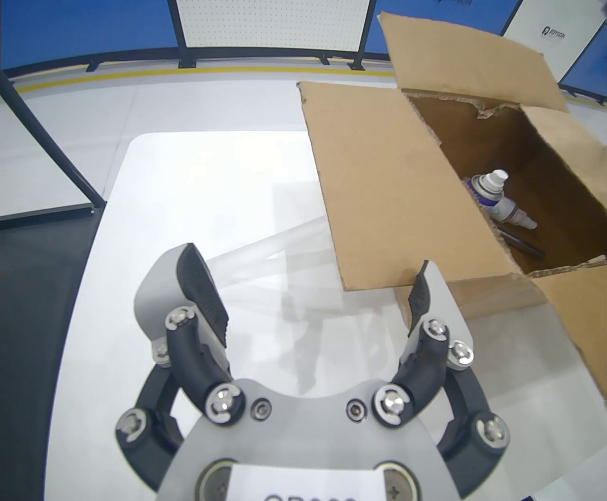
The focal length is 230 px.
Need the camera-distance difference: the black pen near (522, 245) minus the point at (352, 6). -51.2 inches
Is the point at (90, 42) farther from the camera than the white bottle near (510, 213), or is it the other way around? the point at (90, 42)
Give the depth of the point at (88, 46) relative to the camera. 58.9 inches
